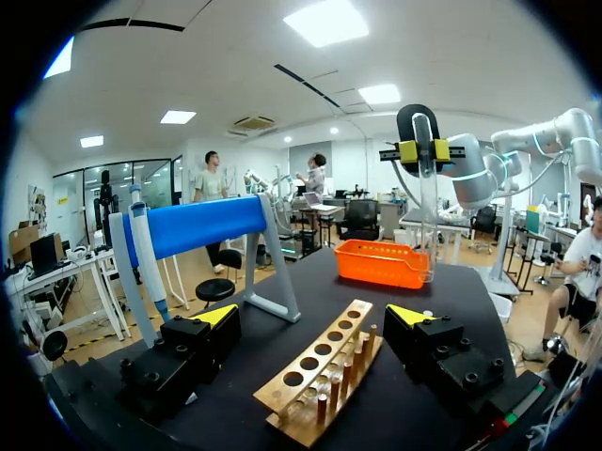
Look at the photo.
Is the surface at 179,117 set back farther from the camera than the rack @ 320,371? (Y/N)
Y
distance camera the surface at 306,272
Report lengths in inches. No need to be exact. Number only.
26
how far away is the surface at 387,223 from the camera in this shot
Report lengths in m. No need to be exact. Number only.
3.83
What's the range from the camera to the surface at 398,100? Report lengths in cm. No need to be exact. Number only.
251
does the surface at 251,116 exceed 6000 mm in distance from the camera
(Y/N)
N
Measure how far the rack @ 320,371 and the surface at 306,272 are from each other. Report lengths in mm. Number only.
475
